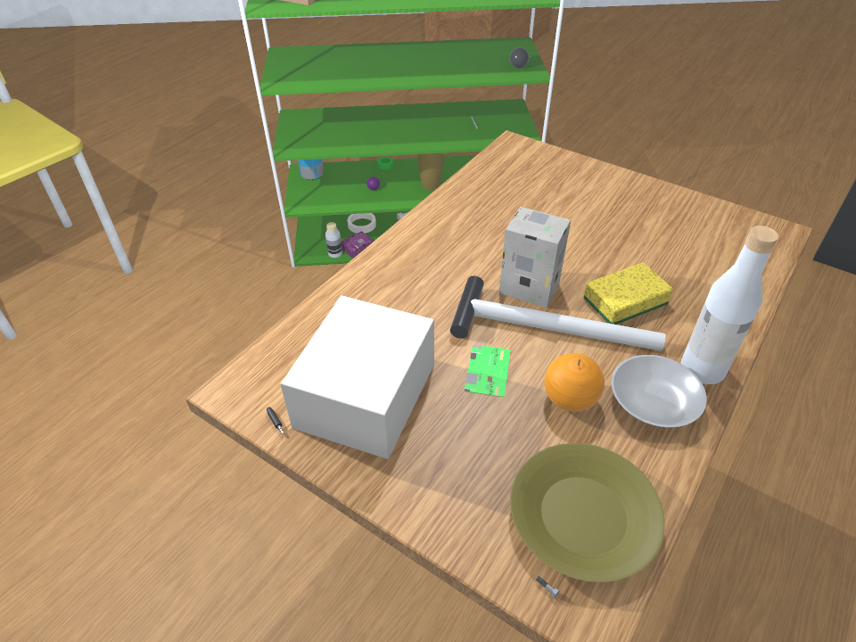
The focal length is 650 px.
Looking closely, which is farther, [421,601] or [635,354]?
[421,601]

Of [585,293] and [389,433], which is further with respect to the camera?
[585,293]

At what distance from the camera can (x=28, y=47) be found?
10.937ft

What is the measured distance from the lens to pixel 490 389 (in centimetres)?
86.6

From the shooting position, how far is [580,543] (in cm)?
70.9

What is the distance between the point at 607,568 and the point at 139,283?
179.0cm

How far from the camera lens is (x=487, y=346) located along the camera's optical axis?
0.921 meters

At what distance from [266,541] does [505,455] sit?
849 mm

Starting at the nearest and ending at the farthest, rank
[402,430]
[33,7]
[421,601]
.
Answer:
[402,430]
[421,601]
[33,7]

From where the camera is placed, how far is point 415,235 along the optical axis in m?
1.103

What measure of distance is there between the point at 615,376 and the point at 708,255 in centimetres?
35.0

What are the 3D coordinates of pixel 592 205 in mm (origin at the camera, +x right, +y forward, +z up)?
(296, 1163, 208)

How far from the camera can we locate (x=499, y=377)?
88.0cm

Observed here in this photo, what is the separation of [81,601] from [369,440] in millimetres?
970

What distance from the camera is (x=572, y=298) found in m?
0.992

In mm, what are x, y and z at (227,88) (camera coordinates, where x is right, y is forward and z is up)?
(-928, 2994, 1077)

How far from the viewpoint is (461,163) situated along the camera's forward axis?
2152mm
